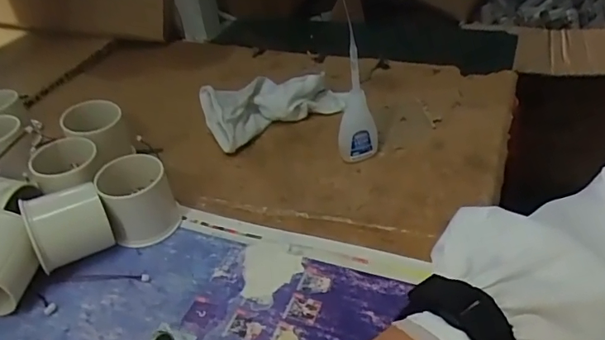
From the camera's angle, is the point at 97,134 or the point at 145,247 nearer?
the point at 145,247

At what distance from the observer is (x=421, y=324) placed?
23.5cm

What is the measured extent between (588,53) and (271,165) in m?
0.951

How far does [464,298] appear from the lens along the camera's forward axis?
24.5 centimetres

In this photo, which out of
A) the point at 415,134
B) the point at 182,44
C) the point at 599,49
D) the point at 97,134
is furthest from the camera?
the point at 599,49

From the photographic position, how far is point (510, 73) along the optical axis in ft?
1.776

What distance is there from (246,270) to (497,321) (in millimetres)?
179

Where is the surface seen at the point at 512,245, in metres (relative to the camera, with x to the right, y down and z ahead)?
(0.113, 0.041, 0.270)

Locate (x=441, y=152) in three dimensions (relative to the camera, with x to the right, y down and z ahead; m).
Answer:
(0.124, -0.016, 0.446)

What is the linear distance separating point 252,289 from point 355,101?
0.571 ft

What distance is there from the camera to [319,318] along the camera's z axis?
12.58 inches

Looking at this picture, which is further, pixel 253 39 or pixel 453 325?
pixel 253 39

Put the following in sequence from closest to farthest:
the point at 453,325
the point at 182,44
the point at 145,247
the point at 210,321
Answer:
the point at 453,325 < the point at 210,321 < the point at 145,247 < the point at 182,44

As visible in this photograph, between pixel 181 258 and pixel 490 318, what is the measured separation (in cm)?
22.4

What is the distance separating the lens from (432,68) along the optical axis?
0.576 m

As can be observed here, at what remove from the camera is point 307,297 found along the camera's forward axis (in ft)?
1.094

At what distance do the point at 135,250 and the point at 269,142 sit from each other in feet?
0.544

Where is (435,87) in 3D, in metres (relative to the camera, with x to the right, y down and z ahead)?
(0.143, -0.088, 0.539)

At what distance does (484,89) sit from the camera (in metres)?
0.523

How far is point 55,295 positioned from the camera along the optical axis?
0.351m

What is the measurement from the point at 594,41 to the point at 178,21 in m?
0.967

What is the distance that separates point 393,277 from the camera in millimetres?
342

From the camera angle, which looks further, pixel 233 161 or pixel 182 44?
pixel 182 44
